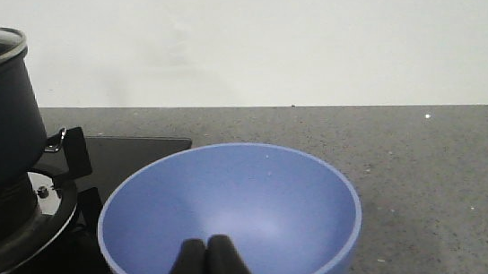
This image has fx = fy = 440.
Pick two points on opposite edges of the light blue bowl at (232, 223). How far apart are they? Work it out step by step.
Physical size ≈ 14.0 cm
Opposite edges: (99, 217), (356, 241)
Apparent size = sqrt((356 - 99)^2 + (241 - 217)^2) = 258 px
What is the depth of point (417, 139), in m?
0.45
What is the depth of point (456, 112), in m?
0.49
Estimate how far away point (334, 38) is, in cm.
51.3
